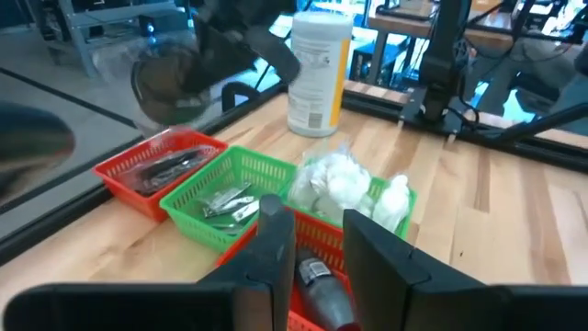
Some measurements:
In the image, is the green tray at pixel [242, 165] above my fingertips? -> yes
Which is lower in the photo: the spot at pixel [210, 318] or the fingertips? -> the spot at pixel [210, 318]
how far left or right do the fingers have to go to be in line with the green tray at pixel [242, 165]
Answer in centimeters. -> left by 9.4 cm
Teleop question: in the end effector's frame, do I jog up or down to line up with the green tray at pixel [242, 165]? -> down
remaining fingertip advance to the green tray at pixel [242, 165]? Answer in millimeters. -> 334 mm
